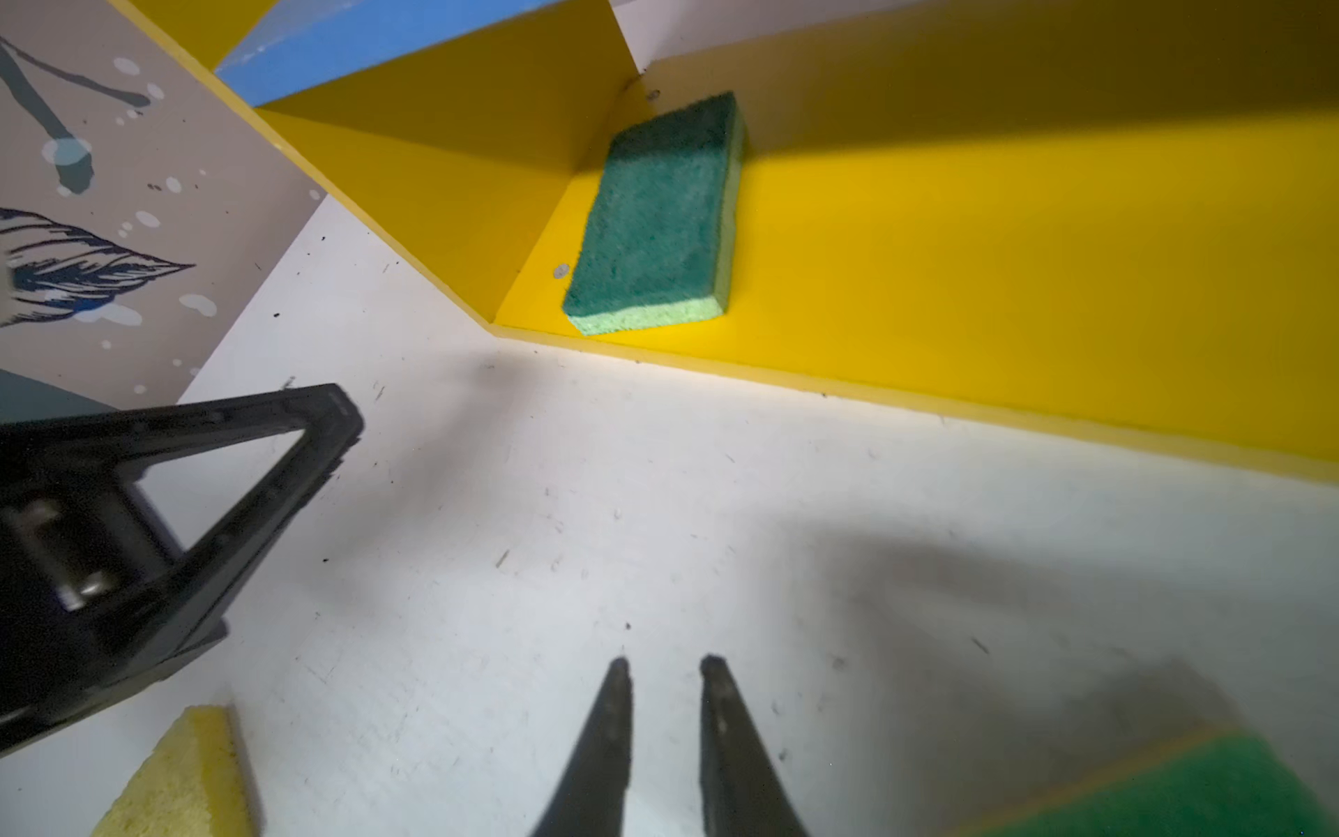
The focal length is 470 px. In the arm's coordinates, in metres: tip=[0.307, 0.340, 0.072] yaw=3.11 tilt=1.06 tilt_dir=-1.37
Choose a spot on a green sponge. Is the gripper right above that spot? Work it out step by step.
Green sponge: at (657, 248)
Spot straight below the gripper: (743, 696)
Error right in the picture ≈ -0.017 m
Error up in the picture ≈ 0.154 m
Picture right, in the arm's axes = (cos(yaw), sin(yaw)) = (cos(3.11), sin(3.11)) = (-1.000, 0.032)
Picture up, in the arm's axes = (-sin(yaw), cos(yaw)) = (-0.032, -1.000)
Move = error right × picture right + error up × picture up = -0.017 × (-1.000, 0.032) + 0.154 × (-0.032, -1.000) = (0.012, -0.155) m
Target = tip + move = (0.307, 0.340) + (0.012, -0.155) = (0.319, 0.185) m
Length of the move = √(0.012² + (-0.155)²) = 0.155 m
Lined up (within 0.02 m)? 0.155 ≥ 0.02, so no
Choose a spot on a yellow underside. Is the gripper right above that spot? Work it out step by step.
Yellow underside: at (1039, 190)
Spot straight below the gripper: (743, 696)
Error right in the picture ≈ 0.120 m
Error up in the picture ≈ 0.141 m
Picture right, in the arm's axes = (cos(yaw), sin(yaw)) = (cos(3.11), sin(3.11)) = (-1.000, 0.032)
Picture up, in the arm's axes = (-sin(yaw), cos(yaw)) = (-0.032, -1.000)
Move = error right × picture right + error up × picture up = 0.120 × (-1.000, 0.032) + 0.141 × (-0.032, -1.000) = (-0.125, -0.137) m
Target = tip + move = (0.307, 0.340) + (-0.125, -0.137) = (0.182, 0.203) m
Length of the move = √((-0.125)² + (-0.137)²) = 0.185 m
Lined up (within 0.02 m)? 0.185 ≥ 0.02, so no
